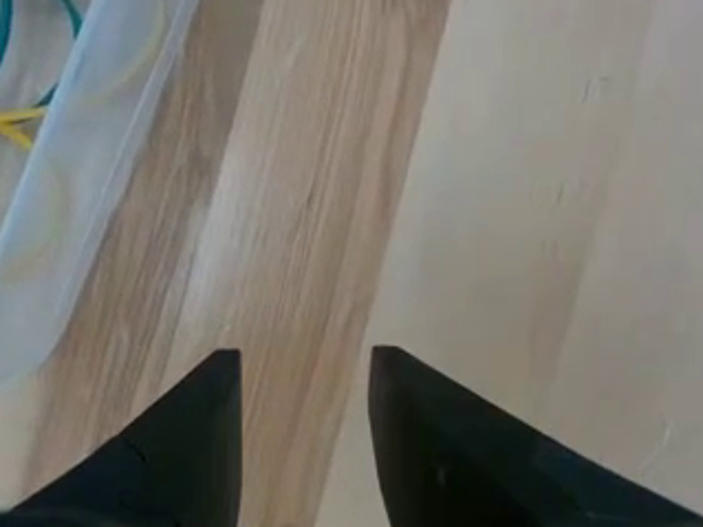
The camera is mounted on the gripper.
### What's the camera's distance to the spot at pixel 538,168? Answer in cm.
17.3 centimeters.

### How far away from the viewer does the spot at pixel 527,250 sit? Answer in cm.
17.2 centimeters.

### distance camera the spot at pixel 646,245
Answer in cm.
17.2 centimeters.

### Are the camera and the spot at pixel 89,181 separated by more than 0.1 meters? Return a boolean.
True

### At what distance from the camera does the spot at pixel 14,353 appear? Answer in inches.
6.7 inches.

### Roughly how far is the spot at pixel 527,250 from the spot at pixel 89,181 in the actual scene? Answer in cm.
10.7 centimeters.

